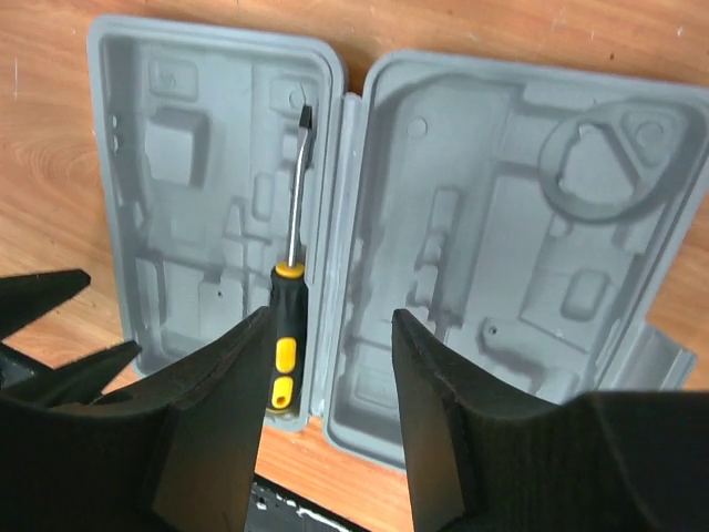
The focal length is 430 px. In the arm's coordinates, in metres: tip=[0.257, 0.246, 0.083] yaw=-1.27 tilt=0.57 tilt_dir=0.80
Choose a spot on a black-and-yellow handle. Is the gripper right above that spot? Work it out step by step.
Black-and-yellow handle: pixel (289, 290)
Going straight down, the gripper lands at: (380, 252)
Error right in the image: about -0.038 m
Error up in the image: about -0.015 m
Image right, in the arm's axes = (cos(yaw), sin(yaw)) = (cos(-1.27), sin(-1.27)) = (0.296, -0.955)
Image up, in the arm's axes = (-sin(yaw), cos(yaw)) = (0.955, 0.296)
Move = error right * image right + error up * image up = -0.038 * (0.296, -0.955) + (-0.015) * (0.955, 0.296) = (-0.026, 0.032) m
Target = tip + move = (0.257, 0.246) + (-0.026, 0.032) = (0.231, 0.278) m
Length of the move = sqrt((-0.026)^2 + 0.032^2) = 0.041 m
Lined up (within 0.02 m)? 0.041 >= 0.02, so no
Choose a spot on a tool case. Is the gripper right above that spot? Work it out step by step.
Tool case: pixel (511, 202)
Going straight down, the gripper lands at: (380, 252)
Error right in the image: about 0.057 m
Error up in the image: about 0.029 m
Image right, in the arm's axes = (cos(yaw), sin(yaw)) = (cos(-1.27), sin(-1.27)) = (0.296, -0.955)
Image up, in the arm's axes = (-sin(yaw), cos(yaw)) = (0.955, 0.296)
Move = error right * image right + error up * image up = 0.057 * (0.296, -0.955) + 0.029 * (0.955, 0.296) = (0.045, -0.046) m
Target = tip + move = (0.257, 0.246) + (0.045, -0.046) = (0.302, 0.200) m
Length of the move = sqrt(0.045^2 + (-0.046)^2) = 0.064 m
Lined up (within 0.02 m)? 0.064 >= 0.02, so no
